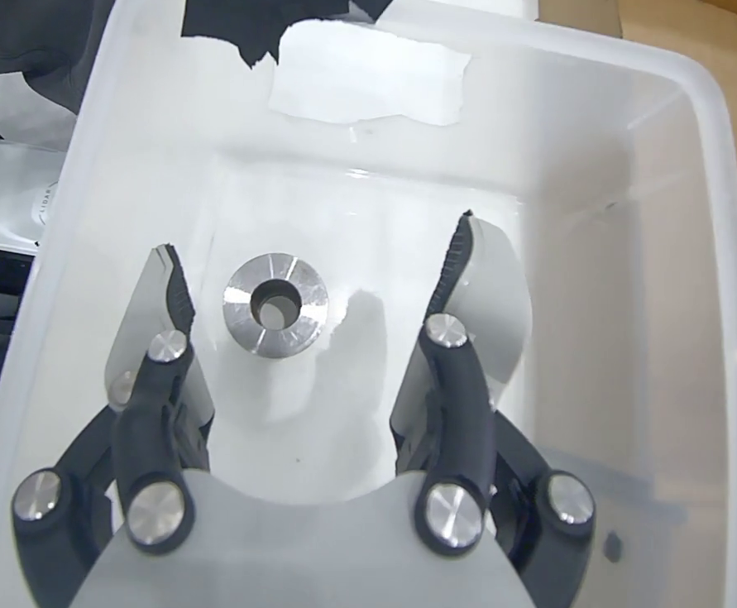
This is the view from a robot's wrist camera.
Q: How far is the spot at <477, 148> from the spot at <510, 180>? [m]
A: I get 0.037m.
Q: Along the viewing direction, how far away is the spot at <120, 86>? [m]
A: I'd estimate 0.100m.
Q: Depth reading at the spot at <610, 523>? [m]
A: 0.154m from the camera.
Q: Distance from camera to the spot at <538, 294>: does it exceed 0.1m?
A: Yes
